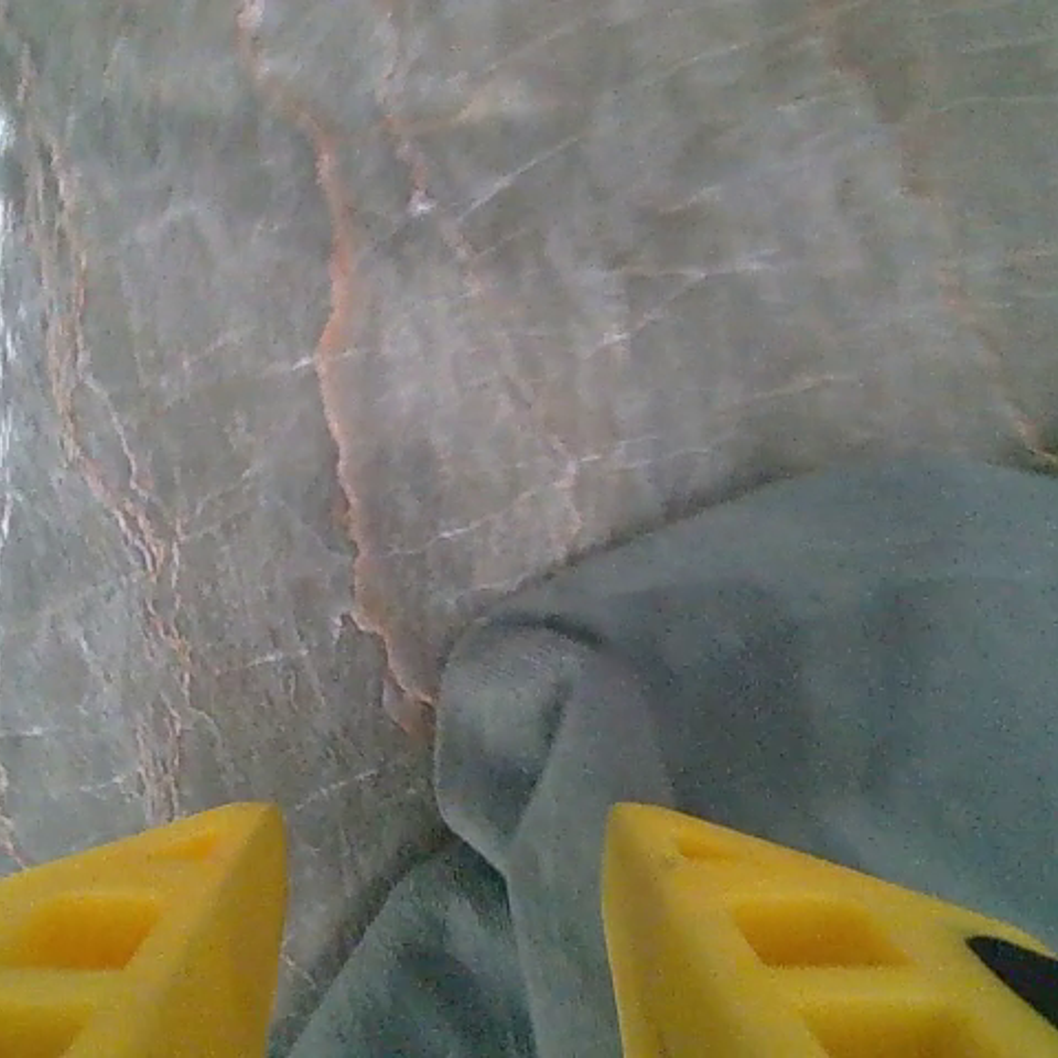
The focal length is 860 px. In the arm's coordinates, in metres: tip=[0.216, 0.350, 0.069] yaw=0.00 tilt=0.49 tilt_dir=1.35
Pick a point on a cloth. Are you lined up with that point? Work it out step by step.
Cloth: pixel (869, 666)
Where the gripper would land: (413, 743)
Gap right in the image ≈ 0.067 m
Gap up in the image ≈ 0.014 m
Image right, in the arm's axes = (cos(yaw), sin(yaw)) = (cos(0.00), sin(0.00)) = (1.000, 0.000)
Image up, in the arm's axes = (-sin(yaw), cos(yaw)) = (0.000, 1.000)
Move = gap right * image right + gap up * image up = 0.067 * (1.000, 0.000) + 0.014 * (0.000, 1.000) = (0.067, 0.014) m
Goal = tip + move = (0.216, 0.350) + (0.067, 0.014) = (0.283, 0.364) m
Length of the move = sqrt(0.067^2 + 0.014^2) = 0.068 m
Lined up (within 0.02 m)? 0.068 >= 0.02, so no
